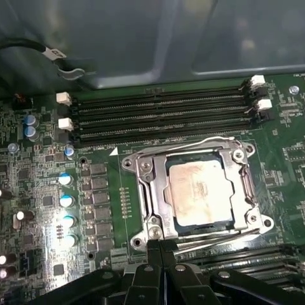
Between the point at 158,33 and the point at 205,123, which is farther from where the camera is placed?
the point at 205,123

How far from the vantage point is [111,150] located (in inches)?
7.36

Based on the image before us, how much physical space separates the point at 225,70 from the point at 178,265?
15.6 cm

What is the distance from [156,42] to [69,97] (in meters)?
0.07

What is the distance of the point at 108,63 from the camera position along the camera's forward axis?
0.18m

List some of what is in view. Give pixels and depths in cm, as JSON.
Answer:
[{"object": "cpu cover", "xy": [158, 190], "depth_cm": 17.6}]

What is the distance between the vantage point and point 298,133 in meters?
0.21

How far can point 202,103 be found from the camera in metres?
0.20

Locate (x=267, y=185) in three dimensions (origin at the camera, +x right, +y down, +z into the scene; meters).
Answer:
(0.087, 0.025, 0.192)

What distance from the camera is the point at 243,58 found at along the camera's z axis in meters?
0.19

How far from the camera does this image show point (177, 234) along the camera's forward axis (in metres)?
0.17

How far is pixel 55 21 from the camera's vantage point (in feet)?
0.45

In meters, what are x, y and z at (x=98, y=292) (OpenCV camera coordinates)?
(-0.021, 0.055, 0.097)

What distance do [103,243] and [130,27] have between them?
0.14 meters

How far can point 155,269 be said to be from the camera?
111 millimetres

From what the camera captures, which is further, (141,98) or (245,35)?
(141,98)

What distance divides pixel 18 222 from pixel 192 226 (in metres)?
0.12

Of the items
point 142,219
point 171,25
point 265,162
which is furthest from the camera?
point 265,162
